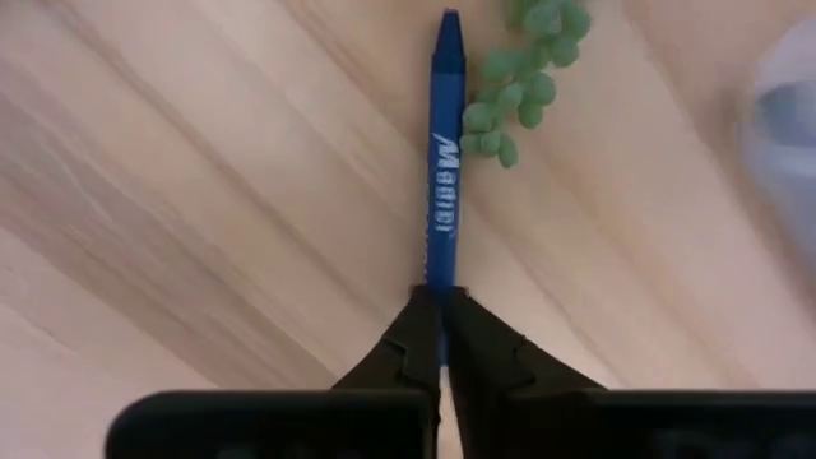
Q: Figure out the three-component gripper-frame offset to the blue pen seen at (440,180).
A: left: 3 millimeters / up: 34 millimeters / back: 5 millimeters
